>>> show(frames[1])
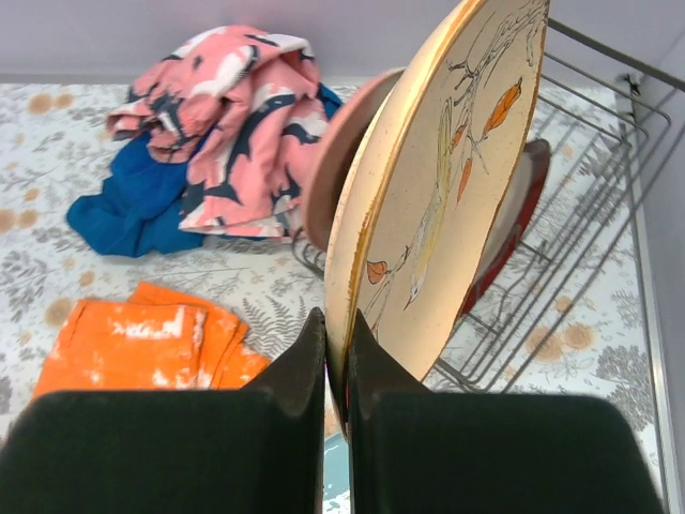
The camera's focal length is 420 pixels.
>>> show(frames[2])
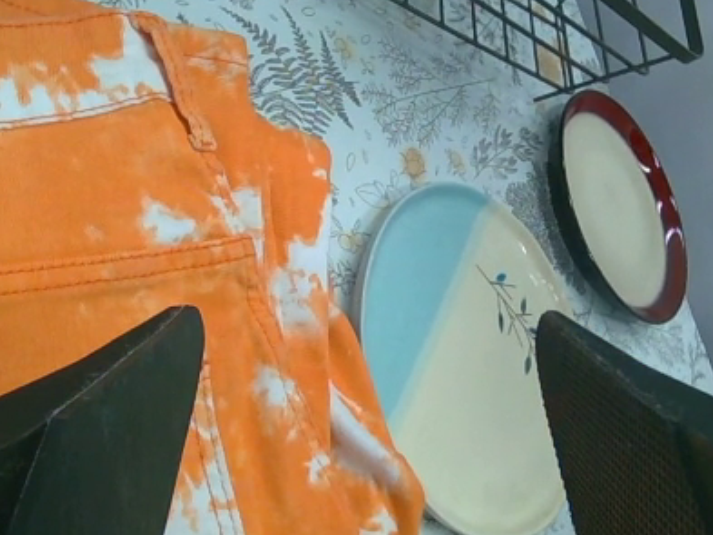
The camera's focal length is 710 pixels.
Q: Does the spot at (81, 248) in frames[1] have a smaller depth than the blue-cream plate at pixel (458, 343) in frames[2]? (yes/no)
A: no
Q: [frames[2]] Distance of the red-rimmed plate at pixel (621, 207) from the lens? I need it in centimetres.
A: 60.5 cm
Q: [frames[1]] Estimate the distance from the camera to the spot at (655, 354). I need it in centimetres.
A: 47.0 cm
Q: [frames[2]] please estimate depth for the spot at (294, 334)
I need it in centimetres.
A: 31.4 cm
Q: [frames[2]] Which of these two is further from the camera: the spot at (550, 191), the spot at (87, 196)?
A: the spot at (550, 191)
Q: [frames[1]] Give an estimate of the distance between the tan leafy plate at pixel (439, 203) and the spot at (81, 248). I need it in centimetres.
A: 55.7 cm
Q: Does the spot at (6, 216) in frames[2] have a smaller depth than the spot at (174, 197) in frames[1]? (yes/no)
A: yes
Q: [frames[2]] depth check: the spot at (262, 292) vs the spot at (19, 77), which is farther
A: the spot at (262, 292)
